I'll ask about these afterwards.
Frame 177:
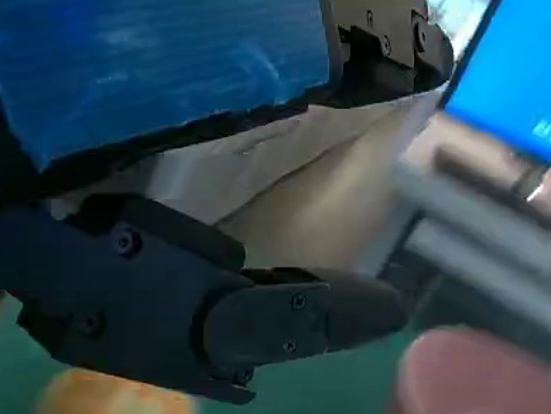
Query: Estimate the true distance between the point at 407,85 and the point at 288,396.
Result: approx. 12.0 in
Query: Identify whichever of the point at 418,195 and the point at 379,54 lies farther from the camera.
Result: the point at 418,195
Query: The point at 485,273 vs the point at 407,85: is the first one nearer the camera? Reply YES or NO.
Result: NO
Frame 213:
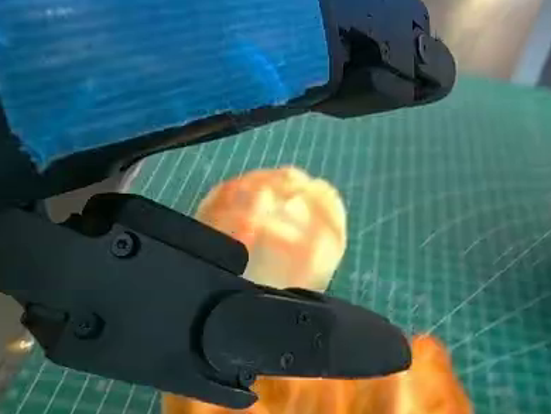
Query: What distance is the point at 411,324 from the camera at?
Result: approx. 10.2 in
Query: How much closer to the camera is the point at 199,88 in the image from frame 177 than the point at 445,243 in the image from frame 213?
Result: 9.3 in
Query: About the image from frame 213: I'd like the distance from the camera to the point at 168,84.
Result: approx. 2.5 in
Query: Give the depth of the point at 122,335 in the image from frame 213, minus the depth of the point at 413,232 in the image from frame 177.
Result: -35.8 in
